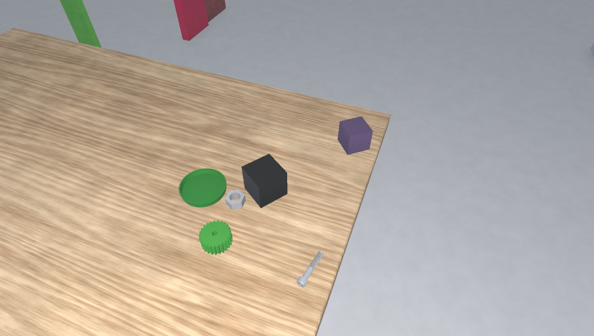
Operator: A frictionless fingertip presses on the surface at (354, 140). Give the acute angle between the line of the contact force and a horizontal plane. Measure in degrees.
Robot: 0
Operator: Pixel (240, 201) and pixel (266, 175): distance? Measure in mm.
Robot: 56
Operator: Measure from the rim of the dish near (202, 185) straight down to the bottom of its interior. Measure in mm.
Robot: 8
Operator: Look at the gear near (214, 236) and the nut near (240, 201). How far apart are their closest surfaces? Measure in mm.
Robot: 34
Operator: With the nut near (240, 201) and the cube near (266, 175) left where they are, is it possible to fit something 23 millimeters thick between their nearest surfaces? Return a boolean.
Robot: false
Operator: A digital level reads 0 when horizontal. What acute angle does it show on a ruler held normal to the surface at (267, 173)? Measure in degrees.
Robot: 90
